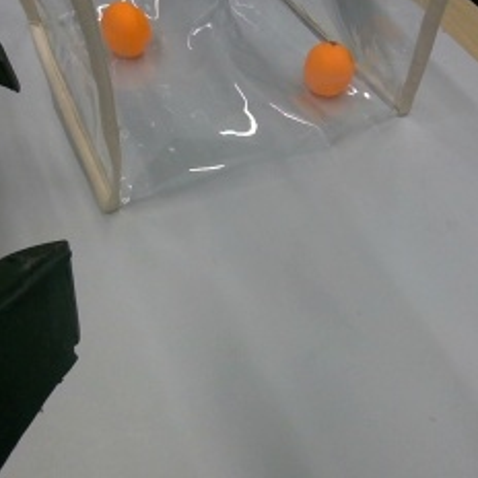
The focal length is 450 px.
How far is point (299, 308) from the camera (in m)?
0.260
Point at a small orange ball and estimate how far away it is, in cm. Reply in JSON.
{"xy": [330, 62], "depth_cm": 33.3}
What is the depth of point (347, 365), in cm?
24.4
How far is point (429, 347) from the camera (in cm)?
25.4
